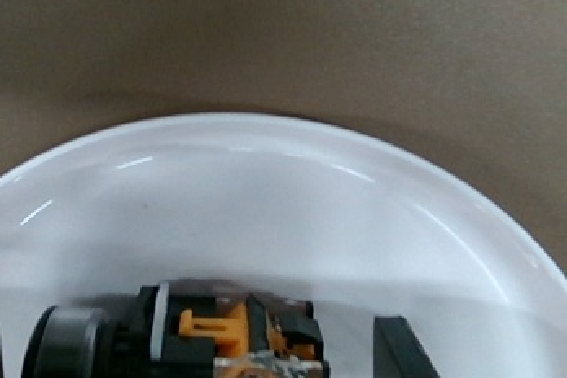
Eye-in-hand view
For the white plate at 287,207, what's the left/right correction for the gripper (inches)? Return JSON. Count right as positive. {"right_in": 1.0}
